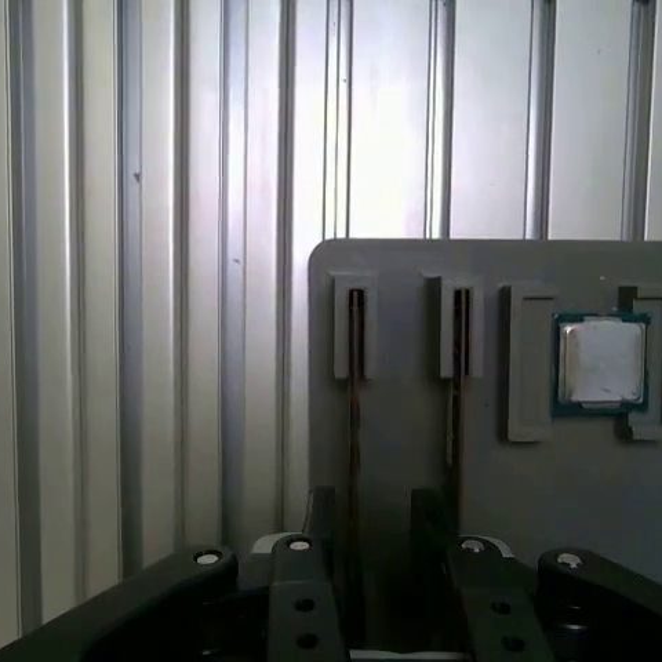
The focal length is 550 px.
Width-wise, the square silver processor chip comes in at three centimetres.
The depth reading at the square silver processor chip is twenty centimetres.
